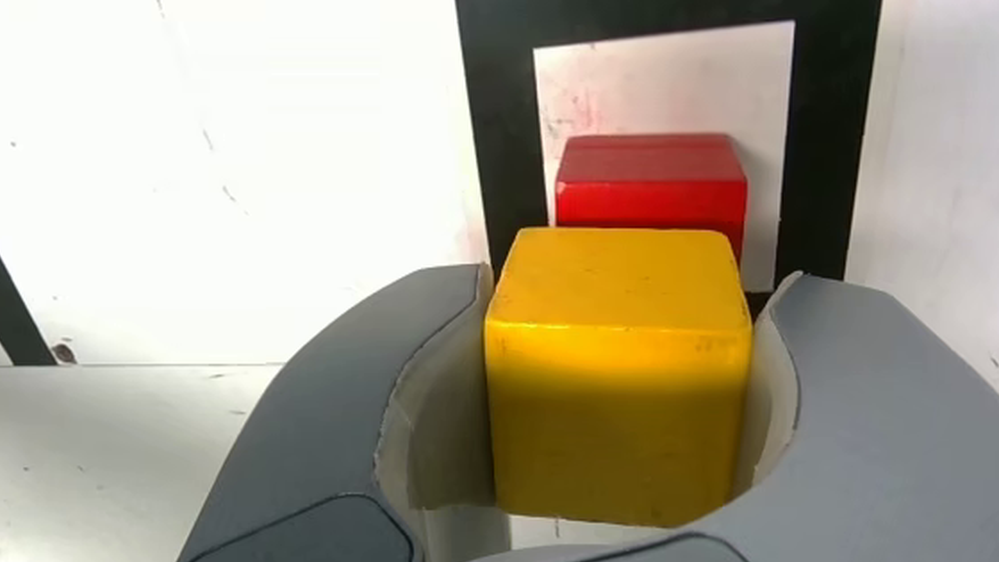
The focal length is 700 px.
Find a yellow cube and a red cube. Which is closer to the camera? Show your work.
Yellow cube: pixel (619, 327), depth ≈ 10.3 cm
Red cube: pixel (669, 179), depth ≈ 14.4 cm
Depths: 10.3 < 14.4
Closer to the camera: yellow cube
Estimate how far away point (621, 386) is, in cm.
10.6
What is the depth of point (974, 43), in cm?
15.6
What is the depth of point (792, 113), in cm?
17.0
